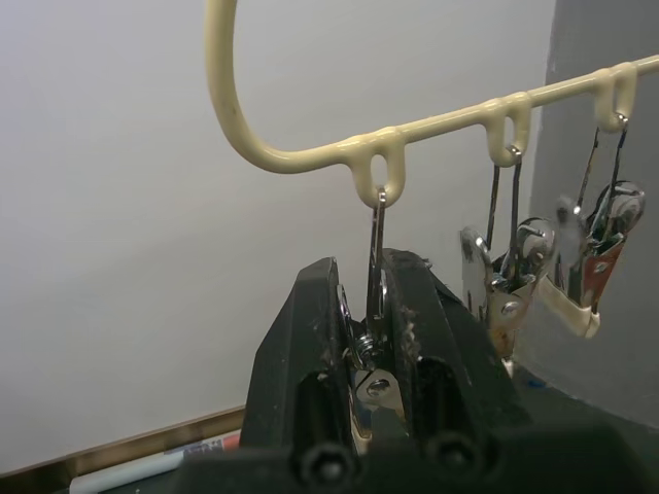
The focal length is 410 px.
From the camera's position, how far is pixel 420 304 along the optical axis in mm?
76

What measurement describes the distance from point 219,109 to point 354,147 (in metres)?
0.03

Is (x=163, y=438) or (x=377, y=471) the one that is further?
(x=163, y=438)

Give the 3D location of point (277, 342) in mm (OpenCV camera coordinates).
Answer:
(-10, 18, 74)

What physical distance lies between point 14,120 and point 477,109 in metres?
0.66

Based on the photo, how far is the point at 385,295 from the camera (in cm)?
8.6

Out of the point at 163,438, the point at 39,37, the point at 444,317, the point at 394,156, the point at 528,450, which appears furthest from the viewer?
the point at 163,438

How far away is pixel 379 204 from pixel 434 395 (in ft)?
0.20

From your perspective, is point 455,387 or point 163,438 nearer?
point 455,387

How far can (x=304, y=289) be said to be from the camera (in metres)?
0.09

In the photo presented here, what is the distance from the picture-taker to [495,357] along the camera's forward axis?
6.7 centimetres

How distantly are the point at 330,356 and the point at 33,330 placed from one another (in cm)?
79.9

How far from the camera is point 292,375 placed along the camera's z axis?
0.07 meters

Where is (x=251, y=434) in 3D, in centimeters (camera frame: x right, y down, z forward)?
(-1.2, 2.9, 6.1)

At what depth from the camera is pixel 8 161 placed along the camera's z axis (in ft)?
1.88

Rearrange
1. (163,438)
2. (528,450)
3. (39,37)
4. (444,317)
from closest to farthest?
(528,450), (444,317), (39,37), (163,438)

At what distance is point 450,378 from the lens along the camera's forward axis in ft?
0.21

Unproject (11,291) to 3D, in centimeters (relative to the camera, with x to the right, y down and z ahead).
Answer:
(-51.1, 7.6, 64.0)

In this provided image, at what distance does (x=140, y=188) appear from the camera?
637 mm

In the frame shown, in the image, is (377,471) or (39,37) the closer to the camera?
(377,471)

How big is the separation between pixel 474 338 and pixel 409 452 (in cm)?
2.6

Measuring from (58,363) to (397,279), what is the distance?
832 mm

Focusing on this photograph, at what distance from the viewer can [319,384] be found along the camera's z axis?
0.07 metres
